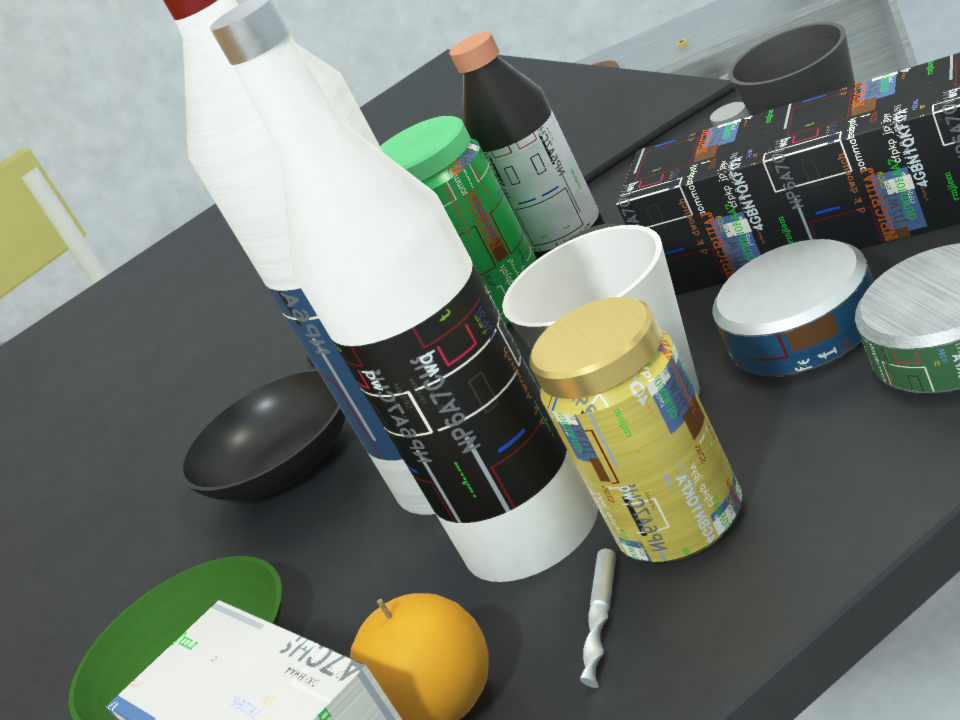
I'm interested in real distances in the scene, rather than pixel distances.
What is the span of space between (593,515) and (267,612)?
0.611ft

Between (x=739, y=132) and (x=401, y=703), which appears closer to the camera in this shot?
(x=401, y=703)

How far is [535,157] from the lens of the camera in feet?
3.156

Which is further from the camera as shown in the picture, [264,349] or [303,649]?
[264,349]

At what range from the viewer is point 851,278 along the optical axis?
0.756 meters

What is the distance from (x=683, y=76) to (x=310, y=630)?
2.000ft

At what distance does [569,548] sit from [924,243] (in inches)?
10.75

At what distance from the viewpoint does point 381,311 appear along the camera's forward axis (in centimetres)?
65.6

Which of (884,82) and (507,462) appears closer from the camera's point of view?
(507,462)

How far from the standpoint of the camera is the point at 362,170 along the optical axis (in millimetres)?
647

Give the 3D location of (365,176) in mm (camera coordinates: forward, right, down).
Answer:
(646, -50, -81)

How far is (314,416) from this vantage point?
0.963m

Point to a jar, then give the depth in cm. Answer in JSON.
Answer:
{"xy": [636, 429], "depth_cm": 64.5}

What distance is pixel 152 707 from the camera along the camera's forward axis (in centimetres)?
64.2

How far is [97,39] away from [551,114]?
305.1 centimetres

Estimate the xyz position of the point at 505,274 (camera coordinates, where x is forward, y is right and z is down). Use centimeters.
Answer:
(94.1, 1.6, -5.5)

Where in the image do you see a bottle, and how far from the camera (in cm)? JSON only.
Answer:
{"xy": [523, 146], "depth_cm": 95.7}

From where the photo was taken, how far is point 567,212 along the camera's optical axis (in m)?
0.983

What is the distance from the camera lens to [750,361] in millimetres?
775
